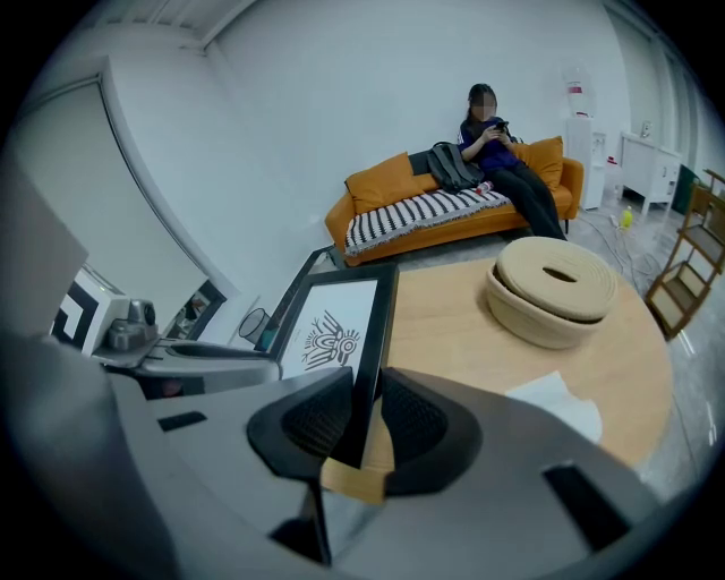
- The surface at x=451, y=216 and the surface at x=493, y=375: which one is nearer to the camera?
(A) the surface at x=451, y=216
(B) the surface at x=493, y=375
- (B)
- quick q: the surface at x=238, y=265 under 0.53 m from the cam?
(A) Yes
(B) No
- (B)
- Which is the closer of the two, the surface at x=309, y=196 or the surface at x=386, y=209?
(A) the surface at x=309, y=196
(B) the surface at x=386, y=209
- (B)
